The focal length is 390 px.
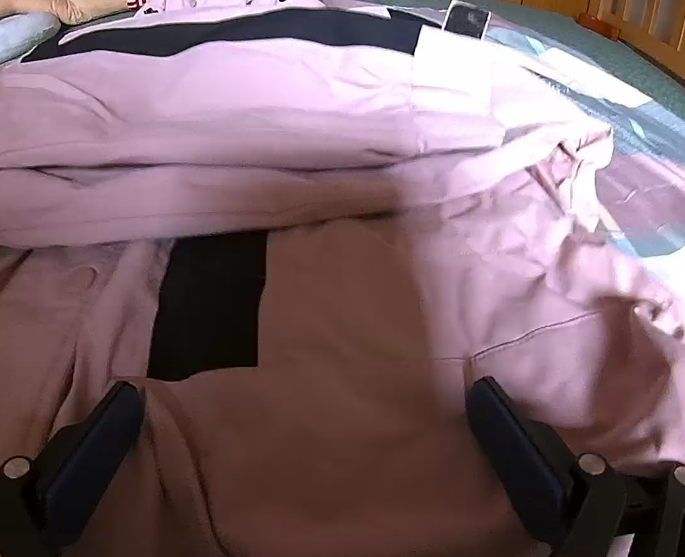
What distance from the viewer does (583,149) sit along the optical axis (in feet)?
0.57

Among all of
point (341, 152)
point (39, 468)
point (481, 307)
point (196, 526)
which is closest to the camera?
point (39, 468)

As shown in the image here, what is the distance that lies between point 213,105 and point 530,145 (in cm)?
15.4

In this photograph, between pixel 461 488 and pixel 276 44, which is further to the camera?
pixel 276 44

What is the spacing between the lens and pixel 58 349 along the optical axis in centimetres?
10.7

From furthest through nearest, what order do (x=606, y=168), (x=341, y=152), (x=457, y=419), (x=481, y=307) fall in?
(x=606, y=168)
(x=341, y=152)
(x=481, y=307)
(x=457, y=419)

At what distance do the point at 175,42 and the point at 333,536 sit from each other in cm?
24.6

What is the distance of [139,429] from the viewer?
3.61 inches

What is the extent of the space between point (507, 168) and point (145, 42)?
21.7 centimetres

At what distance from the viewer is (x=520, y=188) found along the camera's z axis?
16.0 centimetres

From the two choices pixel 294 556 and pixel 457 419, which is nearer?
pixel 294 556

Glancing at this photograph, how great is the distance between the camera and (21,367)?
10.0 centimetres

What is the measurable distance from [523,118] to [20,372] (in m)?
0.26

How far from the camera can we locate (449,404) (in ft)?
0.35

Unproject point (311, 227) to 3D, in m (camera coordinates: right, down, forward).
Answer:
(-0.012, -0.020, 0.151)

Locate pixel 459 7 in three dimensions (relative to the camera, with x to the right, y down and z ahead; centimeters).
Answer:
(7.7, -16.5, 19.2)

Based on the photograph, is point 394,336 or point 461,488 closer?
point 461,488

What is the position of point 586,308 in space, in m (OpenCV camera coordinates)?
(0.087, 0.011, 0.119)

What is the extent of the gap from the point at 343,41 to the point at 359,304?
14.5cm

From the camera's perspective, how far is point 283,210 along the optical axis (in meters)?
0.15

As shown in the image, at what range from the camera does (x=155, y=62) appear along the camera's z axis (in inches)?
6.93

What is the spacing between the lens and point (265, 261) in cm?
13.9

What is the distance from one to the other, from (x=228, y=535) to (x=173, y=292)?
0.08m
